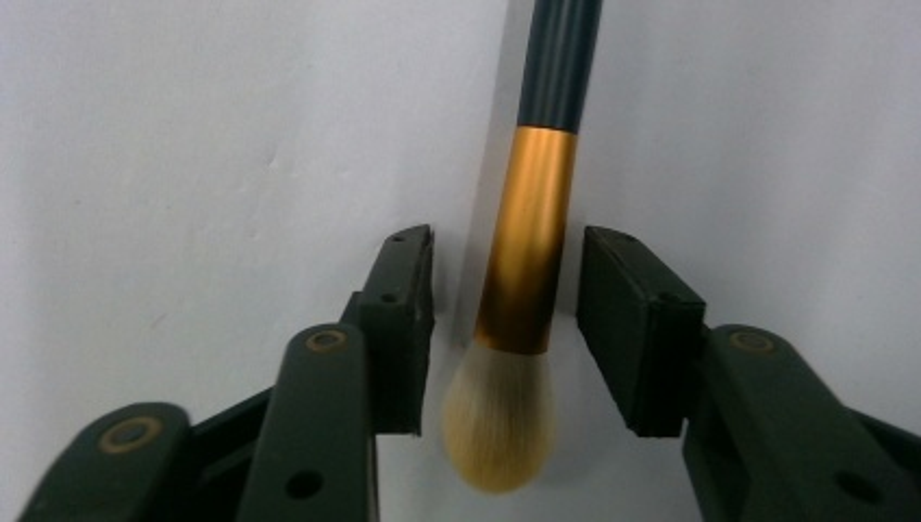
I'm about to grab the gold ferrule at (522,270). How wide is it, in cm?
Maybe 1.5 cm.

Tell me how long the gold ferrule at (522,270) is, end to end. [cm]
It measures roughly 4.7 cm.

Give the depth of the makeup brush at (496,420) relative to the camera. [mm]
Depth: 104 mm.

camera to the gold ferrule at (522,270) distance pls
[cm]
9.9 cm.

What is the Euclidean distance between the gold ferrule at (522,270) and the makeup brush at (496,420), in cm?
About 3.4 cm, straight-line.

